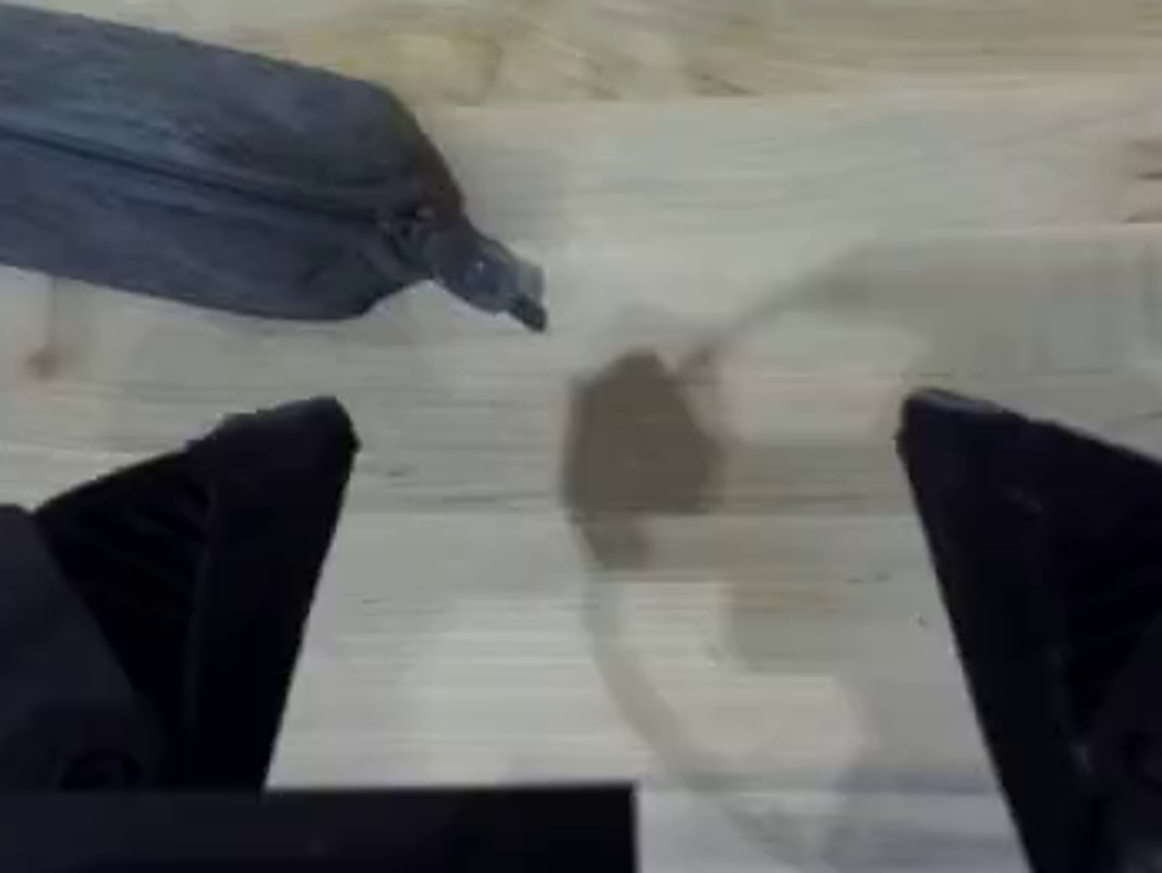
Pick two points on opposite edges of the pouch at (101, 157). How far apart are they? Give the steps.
Physical span ≈ 8.0 cm
Endpoints: (76, 279), (128, 28)
Span in pixels = √((128 - 76)² + (279 - 28)²) = 256 px
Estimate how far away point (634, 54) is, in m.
0.403
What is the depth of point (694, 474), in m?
0.396
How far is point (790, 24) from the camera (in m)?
0.398
